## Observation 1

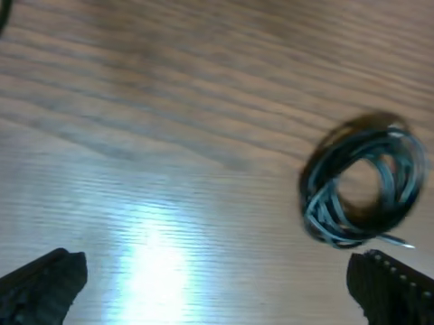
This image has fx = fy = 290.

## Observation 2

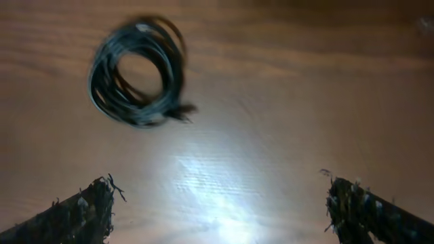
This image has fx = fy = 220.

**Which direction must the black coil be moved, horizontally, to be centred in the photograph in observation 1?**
Left

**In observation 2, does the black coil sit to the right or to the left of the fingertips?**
Left

